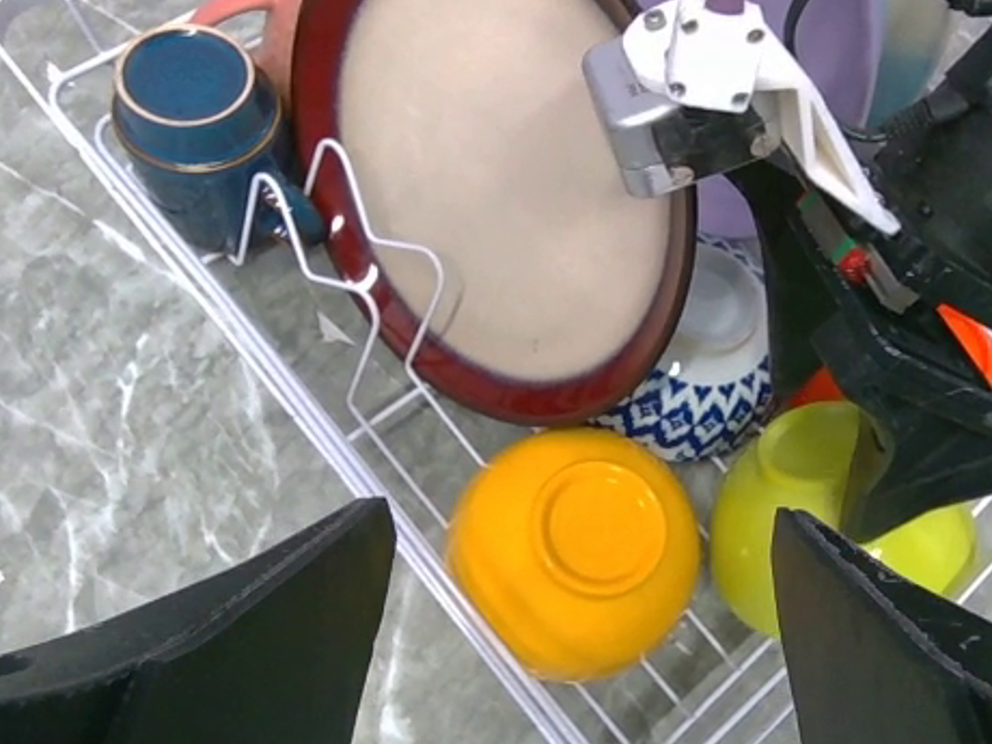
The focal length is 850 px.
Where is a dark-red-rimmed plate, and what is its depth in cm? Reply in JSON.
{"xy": [451, 16], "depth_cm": 30.7}
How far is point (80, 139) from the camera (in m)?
0.334
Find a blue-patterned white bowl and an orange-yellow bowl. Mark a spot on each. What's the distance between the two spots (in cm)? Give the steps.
Blue-patterned white bowl: at (699, 404), depth ≈ 37.0 cm
Orange-yellow bowl: at (576, 529), depth ≈ 32.3 cm
Offset in the image plane ≈ 7.1 cm
Depth offset = 37.0 - 32.3 = 4.7 cm
Total distance = sqrt(offset in the image plane^2 + depth offset^2) = sqrt(7.1^2 + 4.7^2) = 8.5 cm
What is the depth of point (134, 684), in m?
0.071
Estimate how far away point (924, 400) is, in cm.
21.4
